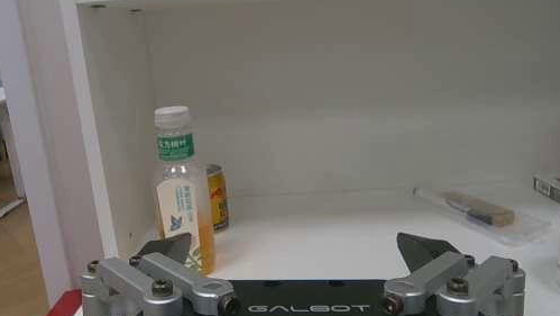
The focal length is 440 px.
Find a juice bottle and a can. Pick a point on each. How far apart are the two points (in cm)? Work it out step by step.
Juice bottle: at (182, 183), depth ≈ 50.0 cm
Can: at (217, 179), depth ≈ 63.1 cm
Difference across the image ≈ 2.4 cm
Depth difference = 63.1 - 50.0 = 13.1 cm
Straight-line distance = √(difference across the image² + depth difference²) = √(2.4² + 13.1²) = 13.3 cm
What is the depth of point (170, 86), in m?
0.738
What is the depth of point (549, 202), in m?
0.669
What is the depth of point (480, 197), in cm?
71.0
